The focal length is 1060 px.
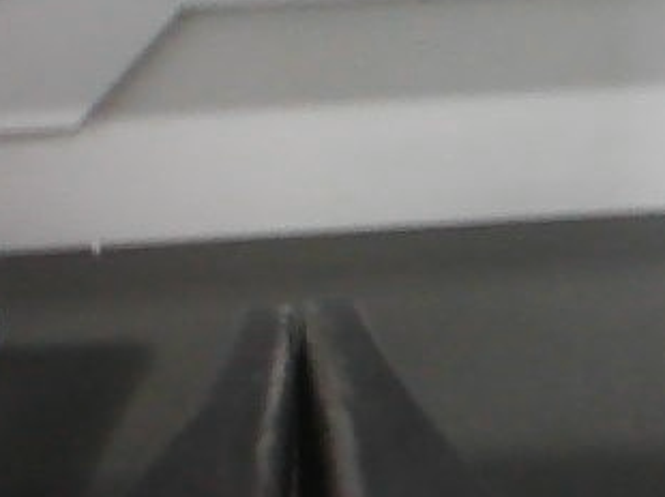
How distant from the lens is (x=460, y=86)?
100.5 cm

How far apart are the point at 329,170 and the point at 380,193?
5.7 centimetres

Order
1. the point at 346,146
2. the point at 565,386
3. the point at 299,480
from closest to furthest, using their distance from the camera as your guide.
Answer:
the point at 299,480 → the point at 565,386 → the point at 346,146

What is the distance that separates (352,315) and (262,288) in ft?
2.655

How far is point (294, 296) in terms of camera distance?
0.897 metres

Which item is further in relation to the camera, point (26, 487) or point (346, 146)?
point (346, 146)

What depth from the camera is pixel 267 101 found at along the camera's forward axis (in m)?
0.997

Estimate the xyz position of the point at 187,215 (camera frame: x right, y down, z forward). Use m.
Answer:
(-0.143, -0.032, 1.035)

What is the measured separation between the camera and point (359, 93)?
1000mm

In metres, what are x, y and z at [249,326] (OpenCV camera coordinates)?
(-0.008, 0.008, 0.109)

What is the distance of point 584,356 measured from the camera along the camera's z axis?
77.0 centimetres

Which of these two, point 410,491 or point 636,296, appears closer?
point 410,491

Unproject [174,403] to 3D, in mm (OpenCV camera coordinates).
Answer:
(-107, 104, 728)

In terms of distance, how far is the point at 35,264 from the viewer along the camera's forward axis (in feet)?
3.273

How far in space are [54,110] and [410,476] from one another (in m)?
0.931

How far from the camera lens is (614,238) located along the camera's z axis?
3.258ft

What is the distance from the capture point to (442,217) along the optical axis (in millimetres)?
1055

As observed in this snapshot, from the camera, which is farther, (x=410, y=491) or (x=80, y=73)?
(x=80, y=73)

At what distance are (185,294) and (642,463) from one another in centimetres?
41.7

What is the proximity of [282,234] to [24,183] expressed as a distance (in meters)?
0.256

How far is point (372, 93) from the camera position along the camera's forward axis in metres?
1.001

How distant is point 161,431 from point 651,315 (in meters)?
0.387

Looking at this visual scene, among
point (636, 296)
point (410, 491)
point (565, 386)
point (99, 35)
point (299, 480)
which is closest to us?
point (410, 491)
